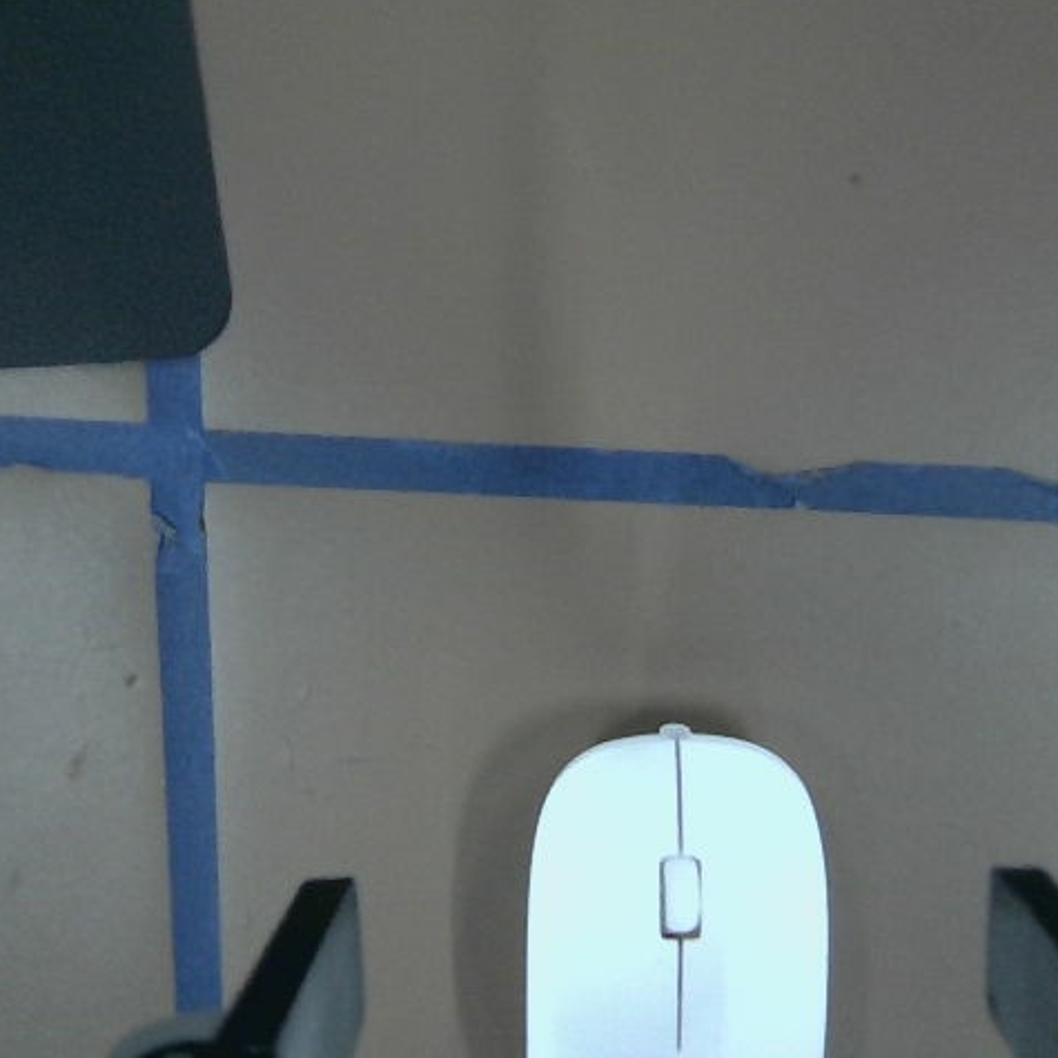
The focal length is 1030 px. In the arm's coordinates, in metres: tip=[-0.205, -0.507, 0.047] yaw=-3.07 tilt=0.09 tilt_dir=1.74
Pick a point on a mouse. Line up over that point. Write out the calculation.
Mouse: pixel (678, 892)
Where the gripper would land: (655, 809)
Offset right in the image: about 0.004 m
Offset up in the image: about -0.013 m
Image right, in the arm's axes = (cos(yaw), sin(yaw)) = (cos(-3.07), sin(-3.07)) = (-0.997, -0.072)
Image up, in the arm's axes = (-sin(yaw), cos(yaw)) = (0.072, -0.997)
Move = offset right * image right + offset up * image up = 0.004 * (-0.997, -0.072) + (-0.013) * (0.072, -0.997) = (-0.005, 0.013) m
New position = tip + move = (-0.205, -0.507) + (-0.005, 0.013) = (-0.210, -0.494) m
Length of the move = sqrt((-0.005)^2 + 0.013^2) = 0.014 m
Lined up before the move (within 0.02 m)? 0.014 < 0.02, so yes
